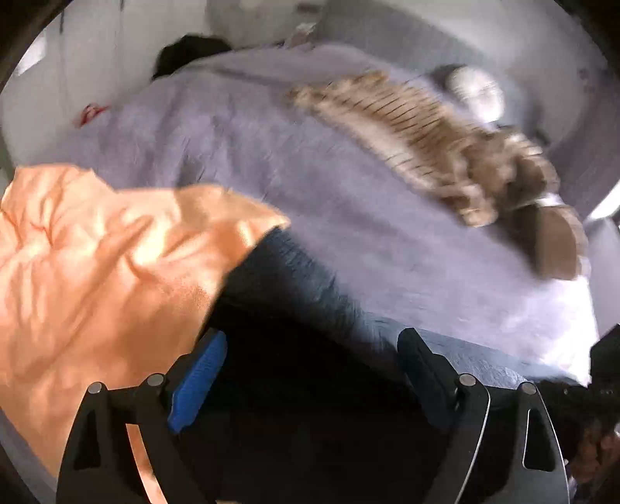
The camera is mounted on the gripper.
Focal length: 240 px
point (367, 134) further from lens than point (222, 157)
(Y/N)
Y
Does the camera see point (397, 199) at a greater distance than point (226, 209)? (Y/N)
Y
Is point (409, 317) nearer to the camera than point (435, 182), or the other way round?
point (409, 317)
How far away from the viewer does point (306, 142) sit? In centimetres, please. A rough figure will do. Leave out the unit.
33
